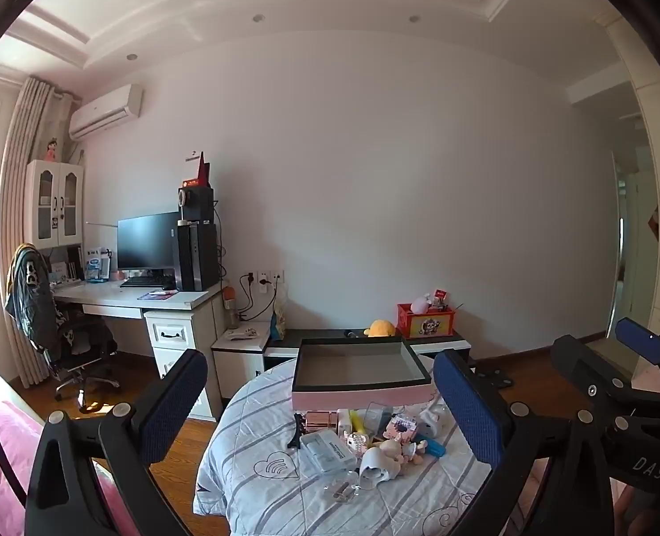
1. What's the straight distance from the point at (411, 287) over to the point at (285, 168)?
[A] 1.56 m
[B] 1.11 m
B
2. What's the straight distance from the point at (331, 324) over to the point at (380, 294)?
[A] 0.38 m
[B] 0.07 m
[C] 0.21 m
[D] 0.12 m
A
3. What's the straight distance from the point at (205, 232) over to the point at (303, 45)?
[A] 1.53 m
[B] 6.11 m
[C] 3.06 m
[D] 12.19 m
A
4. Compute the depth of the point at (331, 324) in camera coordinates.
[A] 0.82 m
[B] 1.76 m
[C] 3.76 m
B
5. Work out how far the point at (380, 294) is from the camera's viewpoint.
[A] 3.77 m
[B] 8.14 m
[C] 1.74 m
C
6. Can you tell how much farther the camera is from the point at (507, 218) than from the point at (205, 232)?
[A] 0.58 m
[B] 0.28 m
B
